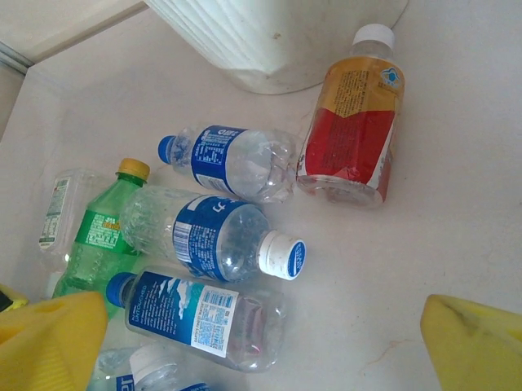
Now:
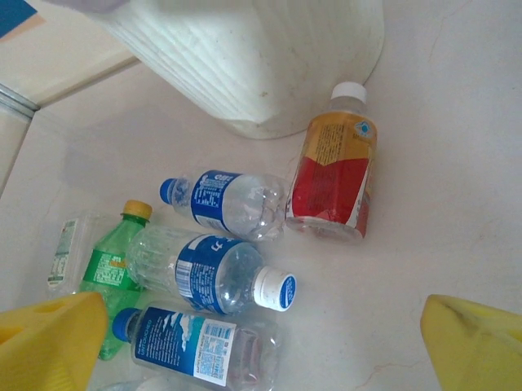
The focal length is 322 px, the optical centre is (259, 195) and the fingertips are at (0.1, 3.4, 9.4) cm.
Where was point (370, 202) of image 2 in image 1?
[393, 162]
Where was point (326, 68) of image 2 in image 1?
[349, 7]
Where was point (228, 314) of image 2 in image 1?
[230, 282]
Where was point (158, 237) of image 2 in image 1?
[155, 197]
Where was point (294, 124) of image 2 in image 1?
[308, 76]
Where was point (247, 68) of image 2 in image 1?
[259, 2]
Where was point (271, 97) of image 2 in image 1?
[284, 40]
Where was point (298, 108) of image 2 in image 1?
[315, 56]
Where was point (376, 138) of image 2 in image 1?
[403, 89]
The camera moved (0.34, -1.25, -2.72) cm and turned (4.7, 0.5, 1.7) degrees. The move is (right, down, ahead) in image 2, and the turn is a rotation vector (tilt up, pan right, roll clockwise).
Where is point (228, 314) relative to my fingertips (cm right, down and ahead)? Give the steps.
Match in image 1: (230, 282)
Lens distortion: small
With the camera's turn undone = (230, 282) rotated by (-4.7, -0.5, -1.7) degrees = (229, 312)
Shift in y = 312 - 314 = -2 px, too small to triangulate
Depth by eye ≈ 24.8 cm
Right of the camera = (x - centre x) · depth / focal length = (228 - 259) · 24.8 / 322 = -2.4 cm
Down from the camera = (y - centre y) · depth / focal length = (314 - 195) · 24.8 / 322 = 9.2 cm
From the fingertips = (right, down, depth) - fingertips = (-2.4, 9.2, 24.8) - (0.1, 3.4, 9.4) = (-2.5, 5.8, 15.4) cm
Is that point where the fingertips would close? no
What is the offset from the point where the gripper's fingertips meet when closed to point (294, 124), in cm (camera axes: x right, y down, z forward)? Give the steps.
Match in image 1: (308, 76)
Lens distortion: small
With the camera's turn undone = (308, 76) rotated by (-4.7, -0.5, -1.7) degrees = (301, 104)
Shift in y = 104 - 124 = -20 px
Pixels from centre = 104 - 195 = -91 px
Depth = (focal length · move down - pixels from centre · move ahead) / shift = (322 · (-1.25) - (-91) · (-2.72)) / (-20) = (-402.5 - 247.52) / (-20) = -650.02 / (-20) = 32.5 cm
Right of the camera = (x - centre x) · depth / focal length = (294 - 259) · 32.5 / 322 = 3.5 cm
Down from the camera = (y - centre y) · depth / focal length = (124 - 195) · 32.5 / 322 = -7.2 cm
From the fingertips = (right, down, depth) - fingertips = (3.5, -7.2, 32.5) - (0.1, 3.4, 9.4) = (3.4, -10.6, 23.1) cm
Is that point where the fingertips would close? no
